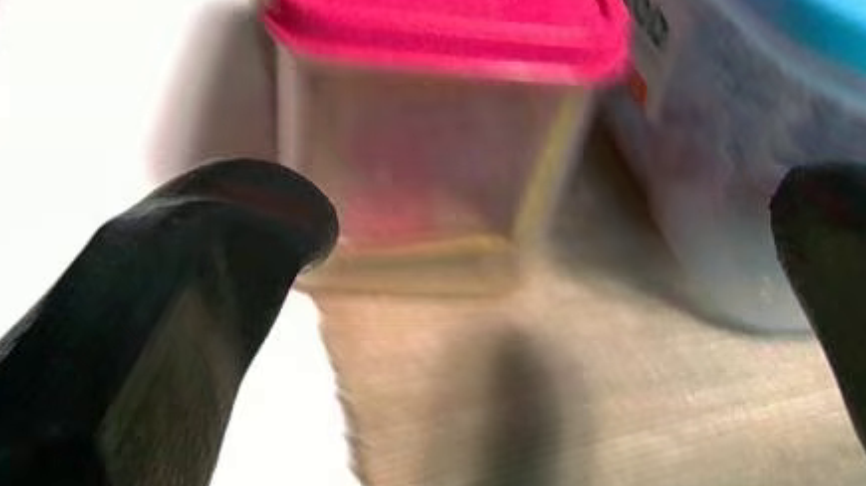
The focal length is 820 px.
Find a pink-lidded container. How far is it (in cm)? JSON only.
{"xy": [448, 18], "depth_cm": 14.0}
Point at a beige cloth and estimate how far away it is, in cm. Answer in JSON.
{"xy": [564, 437], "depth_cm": 15.5}
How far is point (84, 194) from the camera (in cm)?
18.5
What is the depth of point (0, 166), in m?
0.188
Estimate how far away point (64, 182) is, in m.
0.187
